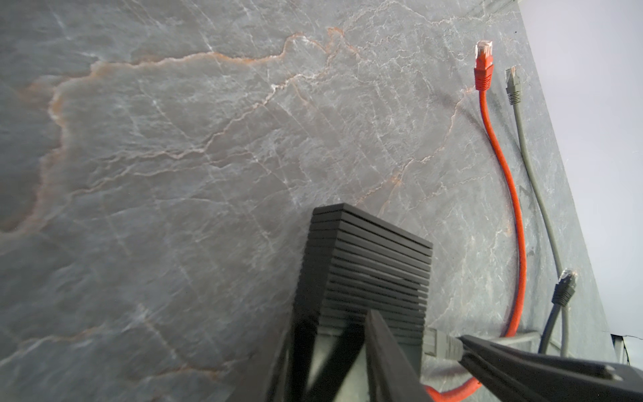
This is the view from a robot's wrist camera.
From the camera's point of view, which way should the gripper move to get away from the grey plug seen at 439,342, right or left? left
If an object sitting exactly at the photo's centre swapped places with the grey plug seen at 439,342, which way would the grey plug seen at 439,342 move, right or left? left
